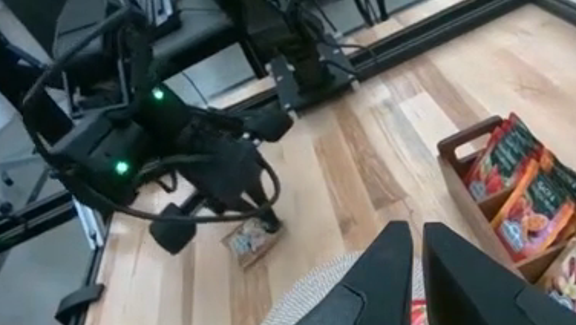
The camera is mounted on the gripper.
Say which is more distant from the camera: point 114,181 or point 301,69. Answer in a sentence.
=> Of point 114,181 and point 301,69, the one farther from the camera is point 301,69.
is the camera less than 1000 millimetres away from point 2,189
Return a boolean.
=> False
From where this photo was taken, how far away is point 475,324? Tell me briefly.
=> The camera sees point 475,324 at a depth of 65 millimetres.
